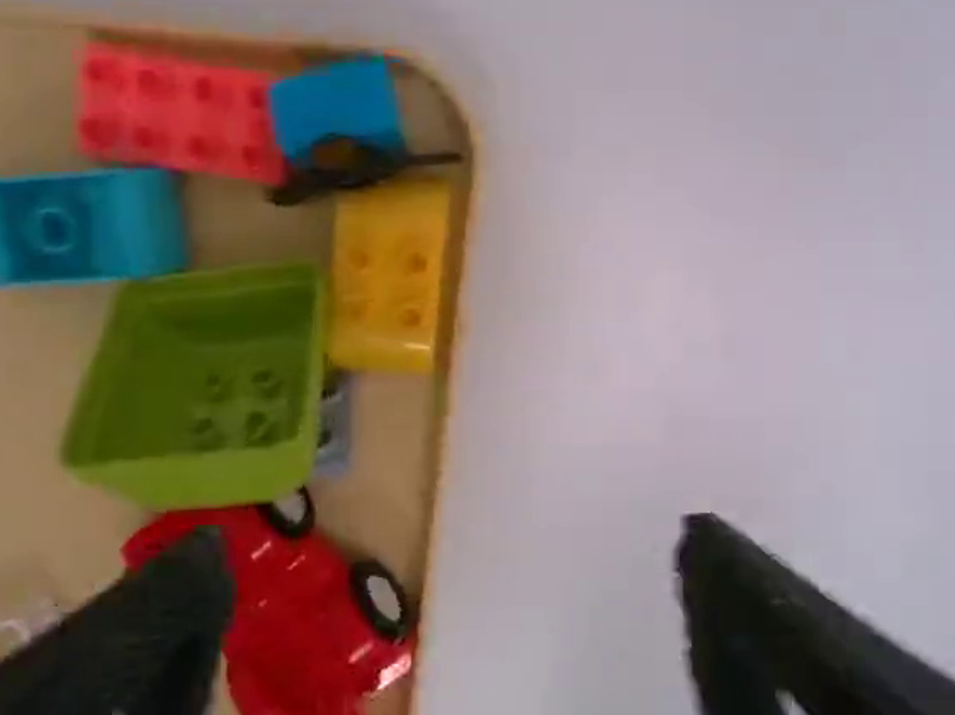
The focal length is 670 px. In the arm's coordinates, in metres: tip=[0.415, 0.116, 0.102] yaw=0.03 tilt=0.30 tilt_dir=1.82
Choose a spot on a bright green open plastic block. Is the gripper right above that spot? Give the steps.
Bright green open plastic block: at (201, 382)
Where the gripper would land: (480, 359)
Error right in the image ≈ -0.080 m
Error up in the image ≈ -0.001 m
Image right, in the arm's axes = (cos(yaw), sin(yaw)) = (cos(0.03), sin(0.03)) = (1.000, 0.030)
Image up, in the arm's axes = (-sin(yaw), cos(yaw)) = (-0.030, 1.000)
Move = error right × image right + error up × image up = -0.080 × (1.000, 0.030) + (-0.001) × (-0.030, 1.000) = (-0.080, -0.003) m
Goal = tip + move = (0.415, 0.116) + (-0.080, -0.003) = (0.335, 0.113) m
Length of the move = √((-0.080)² + (-0.003)²) = 0.080 m
Lined up (within 0.02 m)? 0.080 ≥ 0.02, so no
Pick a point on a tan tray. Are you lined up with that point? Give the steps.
Tan tray: at (435, 403)
Where the gripper would land: (480, 359)
Error right in the image ≈ -0.015 m
Error up in the image ≈ -0.015 m
Image right, in the arm's axes = (cos(yaw), sin(yaw)) = (cos(0.03), sin(0.03)) = (1.000, 0.030)
Image up, in the arm's axes = (-sin(yaw), cos(yaw)) = (-0.030, 1.000)
Move = error right × image right + error up × image up = -0.015 × (1.000, 0.030) + (-0.015) × (-0.030, 1.000) = (-0.015, -0.015) m
Goal = tip + move = (0.415, 0.116) + (-0.015, -0.015) = (0.400, 0.101) m
Length of the move = √((-0.015)² + (-0.015)²) = 0.021 m
Lined up (within 0.02 m)? 0.021 ≥ 0.02, so no
